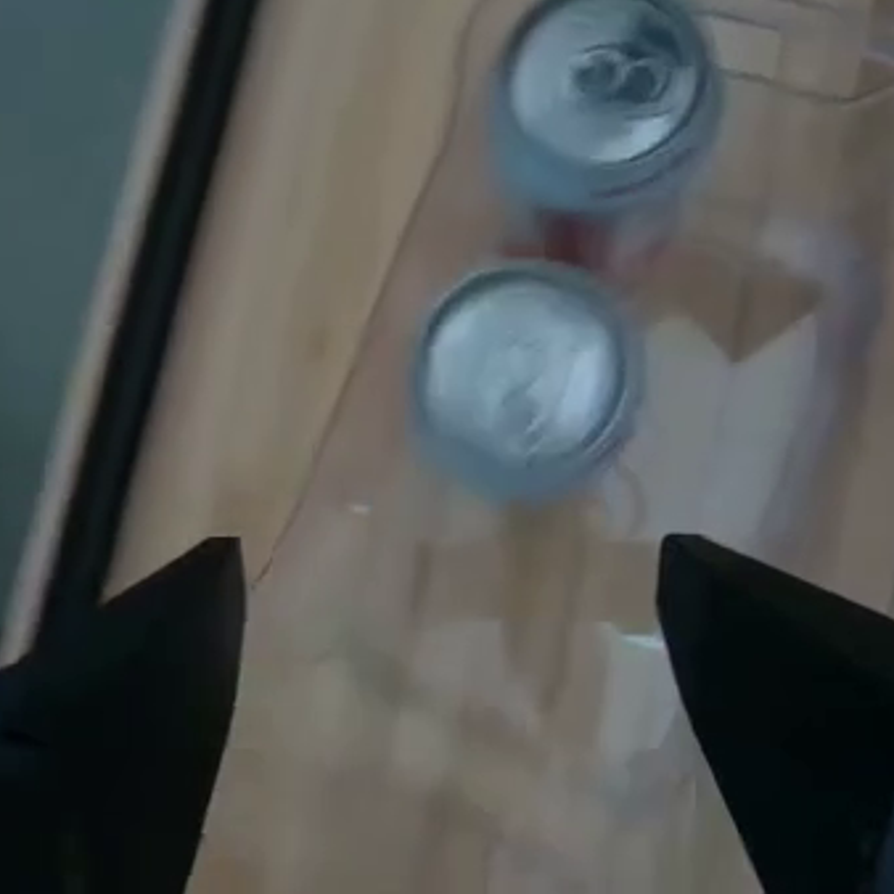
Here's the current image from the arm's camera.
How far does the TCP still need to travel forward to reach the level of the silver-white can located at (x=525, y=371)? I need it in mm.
105mm along the approach axis.
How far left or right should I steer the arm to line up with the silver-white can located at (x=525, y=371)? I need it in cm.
2.9cm right.
